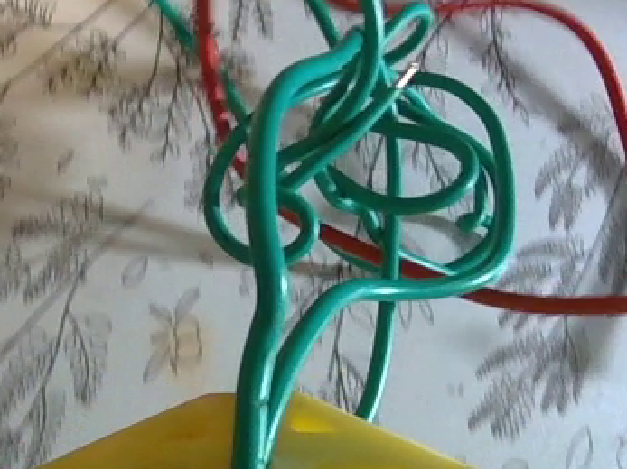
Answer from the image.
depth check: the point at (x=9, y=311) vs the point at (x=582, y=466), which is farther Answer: point at (x=582, y=466)
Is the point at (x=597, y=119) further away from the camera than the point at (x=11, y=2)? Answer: Yes.
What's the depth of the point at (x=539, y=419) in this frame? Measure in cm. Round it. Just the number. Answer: 15
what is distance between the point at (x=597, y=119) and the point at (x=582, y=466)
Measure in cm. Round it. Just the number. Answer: 8
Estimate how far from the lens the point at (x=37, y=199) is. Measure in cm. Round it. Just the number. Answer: 14
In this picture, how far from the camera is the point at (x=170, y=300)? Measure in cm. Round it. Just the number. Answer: 14
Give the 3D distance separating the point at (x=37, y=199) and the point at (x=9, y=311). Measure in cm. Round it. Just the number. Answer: 2
